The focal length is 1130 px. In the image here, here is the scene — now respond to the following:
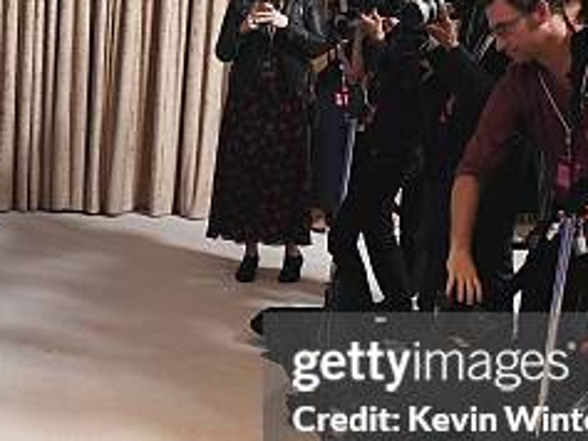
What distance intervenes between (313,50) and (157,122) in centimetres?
141

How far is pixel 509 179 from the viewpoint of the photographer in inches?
108

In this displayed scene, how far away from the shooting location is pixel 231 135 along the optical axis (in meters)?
4.23

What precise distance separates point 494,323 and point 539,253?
0.22 metres

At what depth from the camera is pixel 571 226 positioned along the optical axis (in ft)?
8.15

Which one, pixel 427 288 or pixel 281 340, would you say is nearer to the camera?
pixel 427 288

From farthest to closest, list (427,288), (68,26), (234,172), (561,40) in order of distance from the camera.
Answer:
(68,26) → (234,172) → (427,288) → (561,40)

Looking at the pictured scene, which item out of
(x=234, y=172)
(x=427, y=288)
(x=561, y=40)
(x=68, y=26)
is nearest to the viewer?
(x=561, y=40)

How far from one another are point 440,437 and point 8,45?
311 centimetres

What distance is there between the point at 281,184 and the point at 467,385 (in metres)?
1.50

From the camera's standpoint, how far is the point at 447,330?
2902 millimetres

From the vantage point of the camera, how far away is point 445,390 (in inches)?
117

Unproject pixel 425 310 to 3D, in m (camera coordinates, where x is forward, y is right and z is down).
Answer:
(3.06, 0.34, 0.24)

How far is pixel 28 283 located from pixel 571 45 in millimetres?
2404

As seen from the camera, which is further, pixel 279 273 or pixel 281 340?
pixel 279 273

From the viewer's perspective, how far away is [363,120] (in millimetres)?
3460

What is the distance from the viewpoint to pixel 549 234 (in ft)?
8.65

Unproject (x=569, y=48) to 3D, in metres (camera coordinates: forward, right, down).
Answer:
(2.50, 0.57, -0.37)

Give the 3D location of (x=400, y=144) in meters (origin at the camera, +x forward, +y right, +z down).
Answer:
(3.11, 0.28, -0.20)

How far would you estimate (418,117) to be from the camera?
310 cm

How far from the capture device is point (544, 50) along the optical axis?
2529mm

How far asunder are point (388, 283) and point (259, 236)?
1164 millimetres
